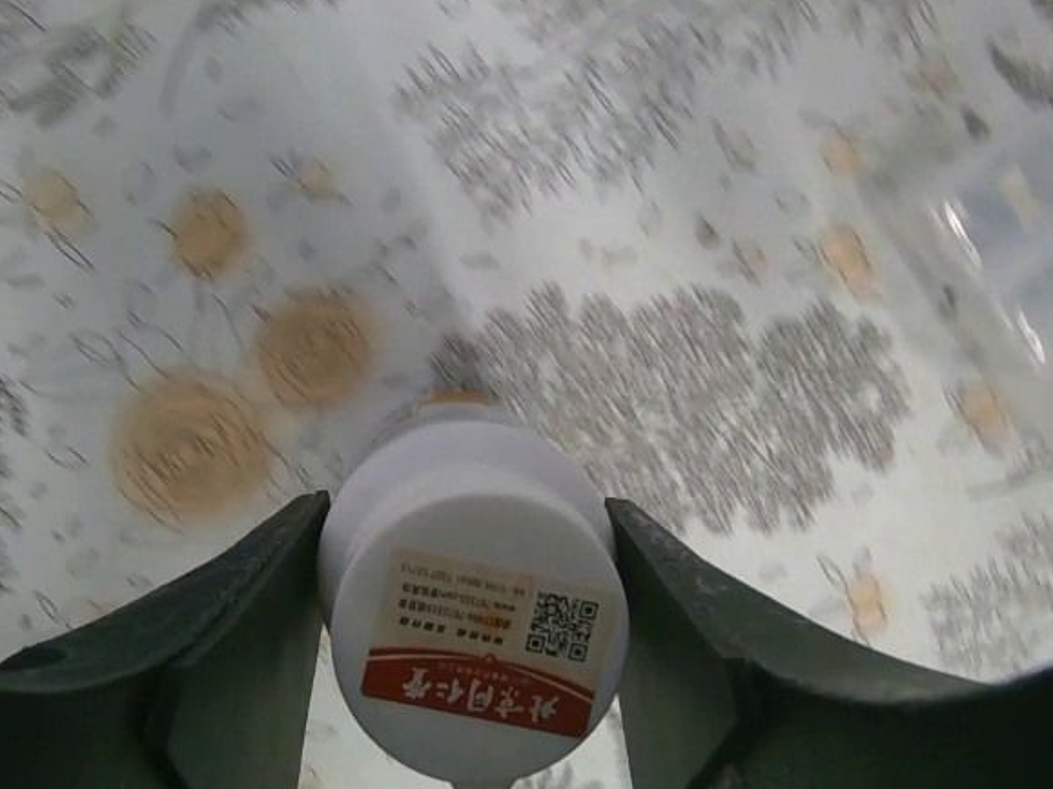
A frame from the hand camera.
Q: Is this statement false or true: the barcode is smaller than the white pill bottle located at x=476, y=611 in real life?
A: True.
Q: Would a sleeve tailored to the white pill bottle located at x=476, y=611 be too loose on the barcode?
A: Yes.
